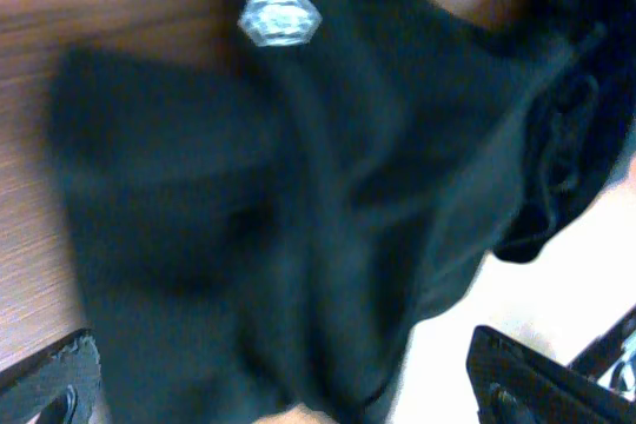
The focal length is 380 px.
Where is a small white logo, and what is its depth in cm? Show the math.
Location: (280, 22)
Endpoints: (238, 23), (318, 23)
Apparent size = 318 − 238 = 80 px
Actual size ≈ 3.3 cm
Depth = focal length × actual size ÷ apparent size = 380 × 3.3 ÷ 80 = 15.7 cm
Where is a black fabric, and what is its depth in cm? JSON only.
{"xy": [297, 194], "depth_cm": 16.8}
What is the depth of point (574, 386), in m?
0.064
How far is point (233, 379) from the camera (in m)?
0.183
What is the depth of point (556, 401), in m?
0.065
